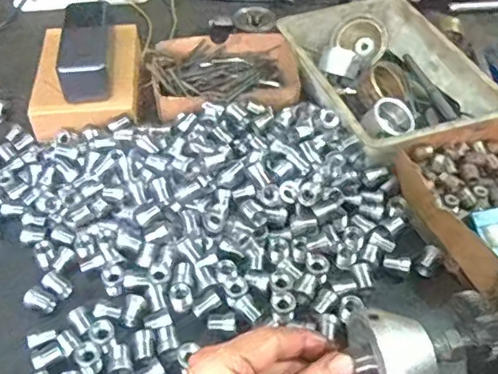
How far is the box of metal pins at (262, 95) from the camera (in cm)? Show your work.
Edges: (152, 83), (298, 68)
True size ≈ 18.1 cm
Apparent size = √((298 - 152)² + (83 - 68)²) = 147 px
Focal length ≈ 570 px
Depth = focal length × true size / apparent size = 570 × 18.1 / 147 = 70.2 cm
